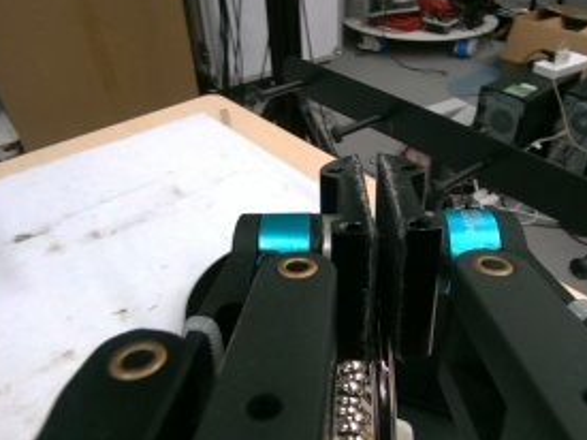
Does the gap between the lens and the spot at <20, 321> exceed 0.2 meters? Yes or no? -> Yes.
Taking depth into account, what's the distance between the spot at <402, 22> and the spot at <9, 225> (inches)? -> 105.3 inches
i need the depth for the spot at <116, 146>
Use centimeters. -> 63.7 centimeters from the camera.
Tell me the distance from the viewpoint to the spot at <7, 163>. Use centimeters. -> It's about 64.7 centimeters away.
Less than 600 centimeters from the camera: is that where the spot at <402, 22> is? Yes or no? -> Yes.
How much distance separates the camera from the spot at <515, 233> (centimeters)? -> Somewhere near 8.8 centimeters.
